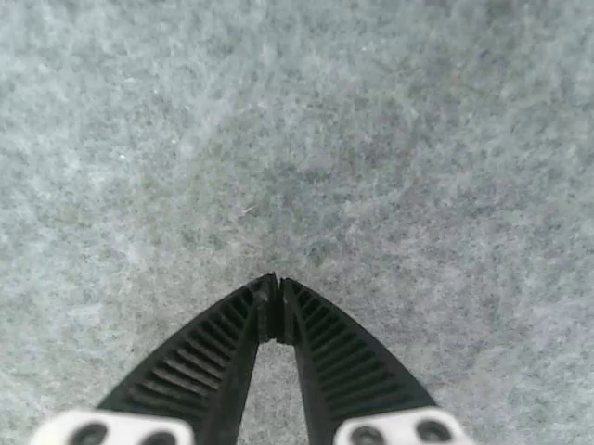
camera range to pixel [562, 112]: 4.7 inches.
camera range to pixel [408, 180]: 4.8 inches.
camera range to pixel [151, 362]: 3.6 inches.
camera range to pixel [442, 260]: 5.1 inches.
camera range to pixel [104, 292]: 5.0 inches.
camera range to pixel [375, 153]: 4.7 inches.
